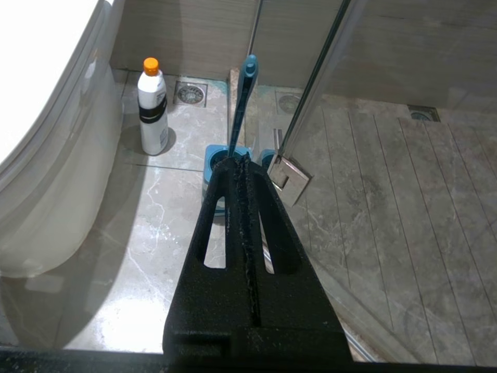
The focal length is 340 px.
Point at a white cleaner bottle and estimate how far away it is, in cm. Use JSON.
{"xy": [152, 89], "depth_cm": 73.6}
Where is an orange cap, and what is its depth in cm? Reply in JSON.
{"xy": [149, 62], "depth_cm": 72.4}
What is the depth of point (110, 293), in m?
0.73
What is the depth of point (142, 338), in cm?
68.9
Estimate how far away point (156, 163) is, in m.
0.91
